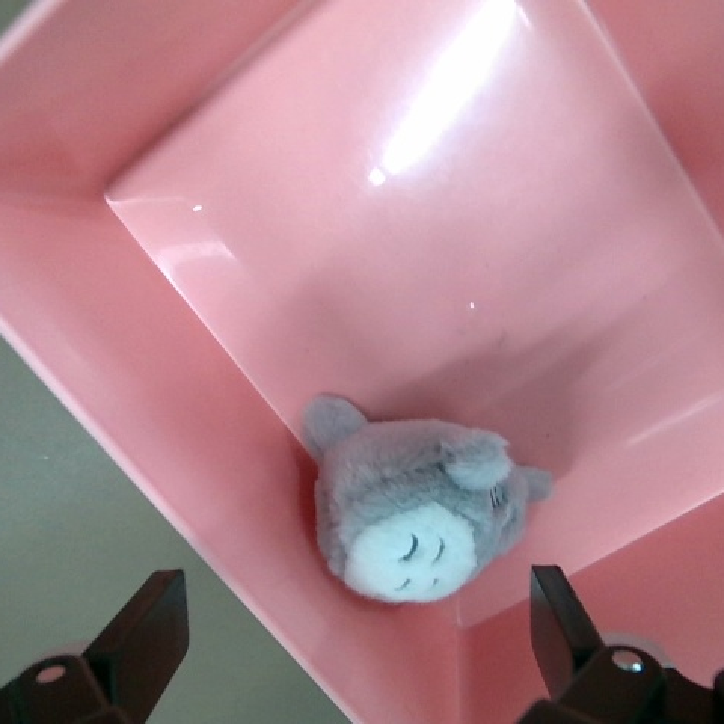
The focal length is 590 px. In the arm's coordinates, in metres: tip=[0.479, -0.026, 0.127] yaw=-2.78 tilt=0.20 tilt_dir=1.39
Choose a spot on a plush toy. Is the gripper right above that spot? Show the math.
Plush toy: pixel (421, 498)
Going straight down, the gripper lands at: (385, 469)
Error right in the picture ≈ 0.014 m
Error up in the picture ≈ -0.008 m
Picture right, in the arm's axes = (cos(yaw), sin(yaw)) = (cos(-2.78), sin(-2.78)) = (-0.935, -0.354)
Picture up, in the arm's axes = (-sin(yaw), cos(yaw)) = (0.354, -0.935)
Move = error right × picture right + error up × picture up = 0.014 × (-0.935, -0.354) + (-0.008) × (0.354, -0.935) = (-0.016, 0.003) m
Goal = tip + move = (0.479, -0.026) + (-0.016, 0.003) = (0.463, -0.023) m
Distance to move = √((-0.016)² + 0.003²) = 0.016 m
Lined up (within 0.02 m)? 0.016 < 0.02, so yes
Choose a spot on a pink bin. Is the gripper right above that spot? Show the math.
Pink bin: pixel (572, 227)
Going straight down, the gripper lands at: (385, 469)
Error right in the picture ≈ 0.077 m
Error up in the picture ≈ 0.088 m
Picture right, in the arm's axes = (cos(yaw), sin(yaw)) = (cos(-2.78), sin(-2.78)) = (-0.935, -0.354)
Picture up, in the arm's axes = (-sin(yaw), cos(yaw)) = (0.354, -0.935)
Move = error right × picture right + error up × picture up = 0.077 × (-0.935, -0.354) + 0.088 × (0.354, -0.935) = (-0.041, -0.110) m
Goal = tip + move = (0.479, -0.026) + (-0.041, -0.110) = (0.438, -0.136) m
Distance to move = √((-0.041)² + (-0.110)²) = 0.117 m
Lined up (within 0.02 m)? 0.117 ≥ 0.02, so no
